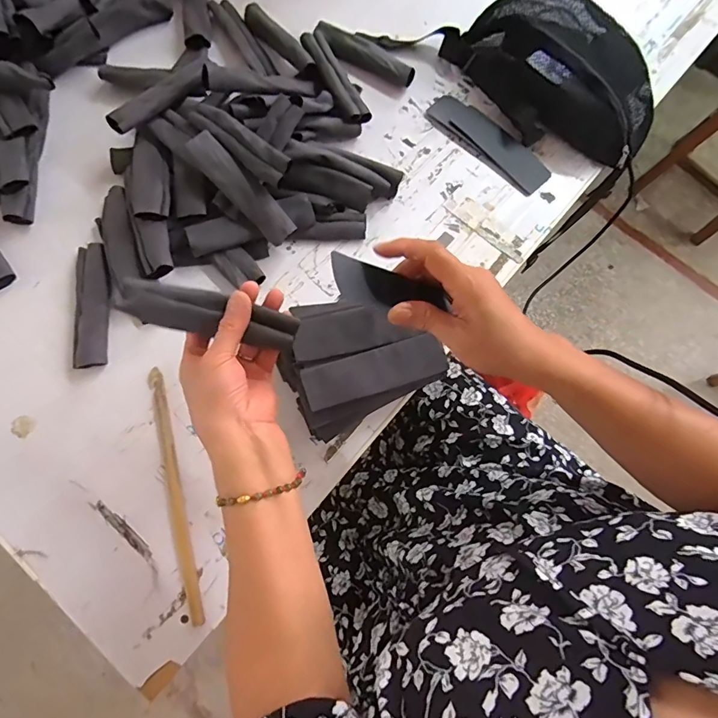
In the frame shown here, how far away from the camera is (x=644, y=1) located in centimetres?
72.2

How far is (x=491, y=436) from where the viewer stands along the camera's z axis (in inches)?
22.27

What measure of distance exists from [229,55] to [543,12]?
0.426 m

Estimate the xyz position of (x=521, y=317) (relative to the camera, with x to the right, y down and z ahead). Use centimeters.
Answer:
(12.4, -3.2, 34.1)

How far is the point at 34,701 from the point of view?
45.66 inches

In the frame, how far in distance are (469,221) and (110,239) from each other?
1.446 feet

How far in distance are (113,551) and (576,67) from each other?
0.768 m

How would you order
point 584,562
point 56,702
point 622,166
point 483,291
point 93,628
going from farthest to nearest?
point 56,702, point 622,166, point 93,628, point 483,291, point 584,562

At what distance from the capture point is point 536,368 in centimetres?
34.1

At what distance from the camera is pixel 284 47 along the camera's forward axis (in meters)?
0.593

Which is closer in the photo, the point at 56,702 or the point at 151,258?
the point at 151,258

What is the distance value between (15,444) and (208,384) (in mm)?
308

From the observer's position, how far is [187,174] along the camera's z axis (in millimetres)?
532

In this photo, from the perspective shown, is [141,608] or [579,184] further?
[579,184]

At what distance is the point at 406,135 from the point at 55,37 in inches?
18.41

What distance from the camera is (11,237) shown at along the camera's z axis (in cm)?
55.0

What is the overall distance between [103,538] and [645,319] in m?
1.544

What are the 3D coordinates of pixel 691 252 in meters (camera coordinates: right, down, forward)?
(1.105, -0.354, 1.476)

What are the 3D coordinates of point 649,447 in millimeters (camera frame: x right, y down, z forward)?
(234, 71, 358)

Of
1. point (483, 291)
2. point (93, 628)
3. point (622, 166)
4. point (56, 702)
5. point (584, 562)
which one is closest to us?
point (584, 562)

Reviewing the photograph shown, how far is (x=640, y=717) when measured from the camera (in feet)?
0.616

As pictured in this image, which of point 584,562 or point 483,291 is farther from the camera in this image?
point 483,291

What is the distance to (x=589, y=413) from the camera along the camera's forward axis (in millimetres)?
360
